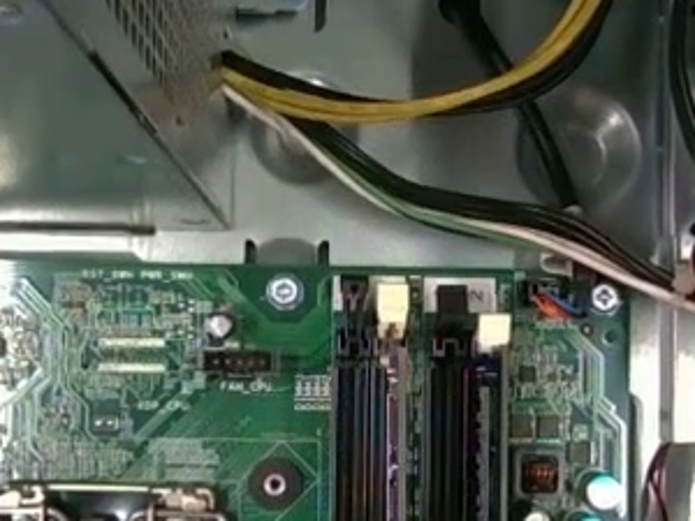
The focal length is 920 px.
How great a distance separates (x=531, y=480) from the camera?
0.198 m

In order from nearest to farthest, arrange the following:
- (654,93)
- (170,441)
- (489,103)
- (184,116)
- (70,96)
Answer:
1. (70,96)
2. (184,116)
3. (489,103)
4. (170,441)
5. (654,93)

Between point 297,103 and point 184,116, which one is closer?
point 184,116

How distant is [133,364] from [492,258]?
0.284 ft

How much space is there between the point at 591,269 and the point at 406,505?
6.7cm

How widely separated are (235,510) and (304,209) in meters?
0.072

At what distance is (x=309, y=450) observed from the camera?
0.205m

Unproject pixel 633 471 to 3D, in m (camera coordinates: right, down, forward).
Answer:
(0.068, 0.050, 0.213)

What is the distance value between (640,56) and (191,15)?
11.9 cm

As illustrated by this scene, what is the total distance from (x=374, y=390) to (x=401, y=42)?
8.5cm

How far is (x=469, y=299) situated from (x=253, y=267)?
0.163 ft

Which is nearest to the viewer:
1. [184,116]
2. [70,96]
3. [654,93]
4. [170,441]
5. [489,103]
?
[70,96]

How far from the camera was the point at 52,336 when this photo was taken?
208 mm

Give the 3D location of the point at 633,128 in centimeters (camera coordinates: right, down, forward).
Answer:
(6.9, -3.2, 22.5)

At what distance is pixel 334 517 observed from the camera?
0.201m

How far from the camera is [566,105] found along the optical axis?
0.743ft

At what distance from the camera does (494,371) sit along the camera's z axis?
19.3 cm

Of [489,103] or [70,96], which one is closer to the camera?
[70,96]

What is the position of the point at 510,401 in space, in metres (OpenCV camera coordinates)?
(0.037, 0.032, 0.206)

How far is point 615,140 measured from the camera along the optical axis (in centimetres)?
22.5

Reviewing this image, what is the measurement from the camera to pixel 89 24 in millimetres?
95

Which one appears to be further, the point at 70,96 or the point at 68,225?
the point at 68,225

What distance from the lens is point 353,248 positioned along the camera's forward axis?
22.0 centimetres
